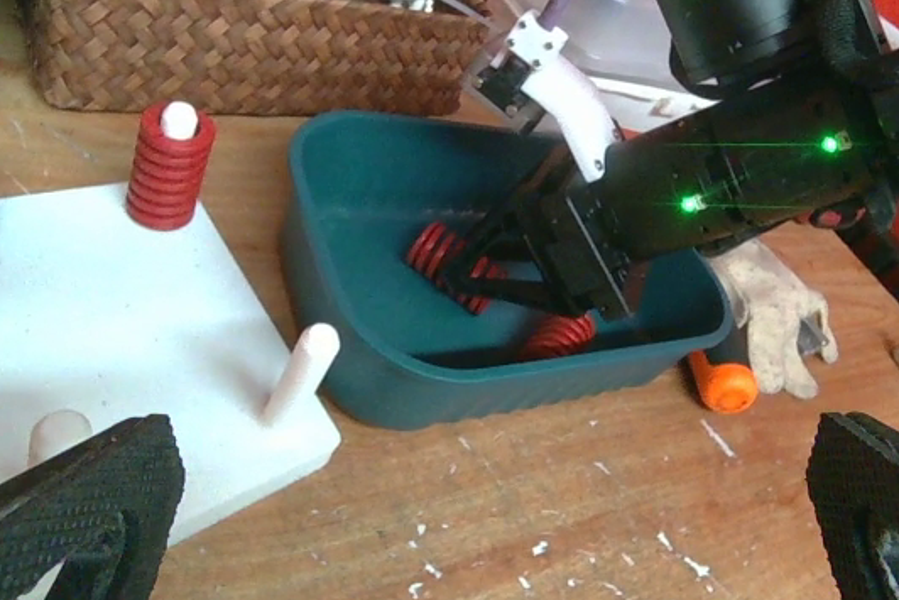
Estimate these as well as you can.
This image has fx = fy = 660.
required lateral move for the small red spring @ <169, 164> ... Left.
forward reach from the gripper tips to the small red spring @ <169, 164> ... 18.2 centimetres.
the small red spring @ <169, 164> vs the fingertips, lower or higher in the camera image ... Higher.
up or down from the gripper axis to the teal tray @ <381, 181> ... Down.
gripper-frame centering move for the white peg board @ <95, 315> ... Left: 15.7 centimetres / down: 7.5 centimetres.
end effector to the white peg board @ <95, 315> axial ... 14.2 centimetres.
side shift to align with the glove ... Right: 19.8 centimetres.
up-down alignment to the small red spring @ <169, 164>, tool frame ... Down: 2.8 centimetres.
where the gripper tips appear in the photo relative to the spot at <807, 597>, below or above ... Above.
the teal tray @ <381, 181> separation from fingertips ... 29.5 centimetres.
